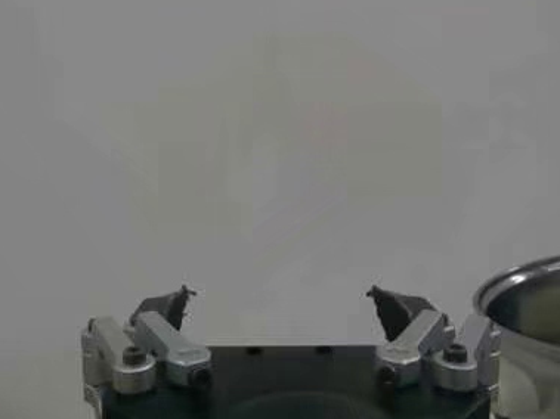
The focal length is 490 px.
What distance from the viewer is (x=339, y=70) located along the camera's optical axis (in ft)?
2.026

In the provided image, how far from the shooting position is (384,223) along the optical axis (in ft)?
2.082

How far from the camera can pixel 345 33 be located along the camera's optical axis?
61.4 cm

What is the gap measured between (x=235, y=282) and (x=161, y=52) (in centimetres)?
31.3

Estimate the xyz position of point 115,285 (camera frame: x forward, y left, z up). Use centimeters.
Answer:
(63.7, 21.7, -10.0)

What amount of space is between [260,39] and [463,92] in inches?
10.48

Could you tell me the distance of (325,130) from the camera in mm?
624

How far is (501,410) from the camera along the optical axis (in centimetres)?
29.4

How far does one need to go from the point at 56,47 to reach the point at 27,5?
68 millimetres

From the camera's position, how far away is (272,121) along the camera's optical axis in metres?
0.622

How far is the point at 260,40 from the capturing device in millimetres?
613

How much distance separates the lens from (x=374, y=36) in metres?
0.615

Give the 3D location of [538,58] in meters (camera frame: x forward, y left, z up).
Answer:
(0.619, -0.326, 0.192)

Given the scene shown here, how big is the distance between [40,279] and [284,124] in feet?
1.254

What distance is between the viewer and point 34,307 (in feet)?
2.090

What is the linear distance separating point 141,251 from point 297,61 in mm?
320

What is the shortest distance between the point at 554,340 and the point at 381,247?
0.839 ft

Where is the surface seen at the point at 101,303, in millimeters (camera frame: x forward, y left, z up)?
(638, 238, -124)
